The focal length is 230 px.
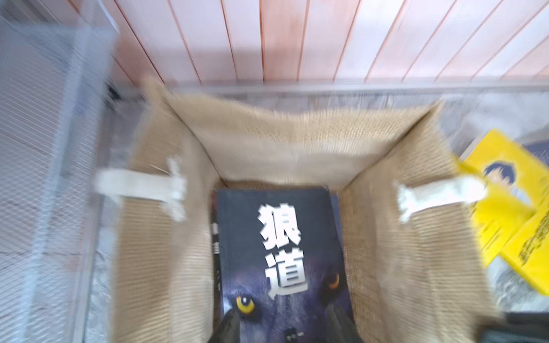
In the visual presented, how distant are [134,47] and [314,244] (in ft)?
1.201

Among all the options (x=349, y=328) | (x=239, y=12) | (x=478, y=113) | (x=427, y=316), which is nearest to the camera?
(x=349, y=328)

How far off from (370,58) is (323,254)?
0.324 m

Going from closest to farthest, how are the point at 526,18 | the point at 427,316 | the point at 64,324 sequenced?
the point at 427,316 < the point at 64,324 < the point at 526,18

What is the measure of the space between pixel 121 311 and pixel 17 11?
34.7cm

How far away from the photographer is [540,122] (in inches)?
15.78

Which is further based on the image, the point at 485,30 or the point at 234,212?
the point at 485,30

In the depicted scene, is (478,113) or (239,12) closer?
(239,12)

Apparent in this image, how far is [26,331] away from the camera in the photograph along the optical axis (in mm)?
155

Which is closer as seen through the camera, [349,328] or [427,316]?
[349,328]

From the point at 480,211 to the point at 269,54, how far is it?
15.29 inches

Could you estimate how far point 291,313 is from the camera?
204 millimetres

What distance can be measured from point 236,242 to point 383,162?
0.473ft

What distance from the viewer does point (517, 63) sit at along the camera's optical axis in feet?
1.358

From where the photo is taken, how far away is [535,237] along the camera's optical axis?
31.6 centimetres

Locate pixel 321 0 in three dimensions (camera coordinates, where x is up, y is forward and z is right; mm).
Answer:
(206, 305, 61)

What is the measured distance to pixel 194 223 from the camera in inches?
6.55

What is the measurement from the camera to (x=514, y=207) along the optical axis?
1.054ft

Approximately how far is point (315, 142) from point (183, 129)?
0.308 ft

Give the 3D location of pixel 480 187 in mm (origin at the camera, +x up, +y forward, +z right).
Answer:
(-9, 121, 115)

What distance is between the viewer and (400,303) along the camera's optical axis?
0.504 ft

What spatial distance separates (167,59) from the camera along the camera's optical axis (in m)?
0.368

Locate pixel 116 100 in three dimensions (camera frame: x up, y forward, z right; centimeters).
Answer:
(11.3, 41.3, -27.2)
